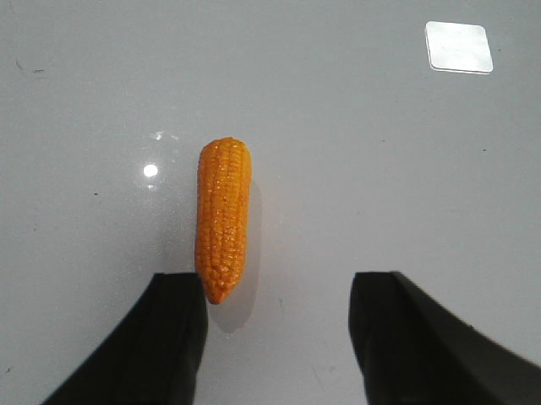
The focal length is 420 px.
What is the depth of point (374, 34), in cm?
48.0
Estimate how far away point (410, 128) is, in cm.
42.0
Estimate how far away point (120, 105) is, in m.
0.411
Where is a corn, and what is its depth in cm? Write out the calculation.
Location: (224, 173)
Edges: (219, 302), (225, 138)
Span in the image = sqrt((225 - 219)^2 + (302 - 138)^2) = 164 px
Real span ≈ 13.4 cm
Depth = focal length * real span / span in the image = 420 * 13.4 / 164 = 34.3 cm
